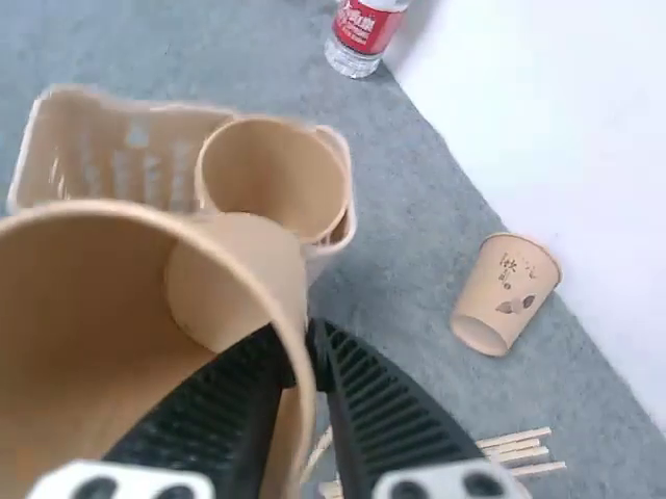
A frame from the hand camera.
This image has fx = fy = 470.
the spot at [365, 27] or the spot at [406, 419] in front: The spot at [406, 419].
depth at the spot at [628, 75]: 0.373 m.
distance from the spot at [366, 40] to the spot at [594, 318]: 0.365 m.
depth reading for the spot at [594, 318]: 0.470 m.
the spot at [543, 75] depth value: 0.423 m.
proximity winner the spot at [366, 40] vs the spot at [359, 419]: The spot at [359, 419].
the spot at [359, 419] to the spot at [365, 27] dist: 0.471 m.
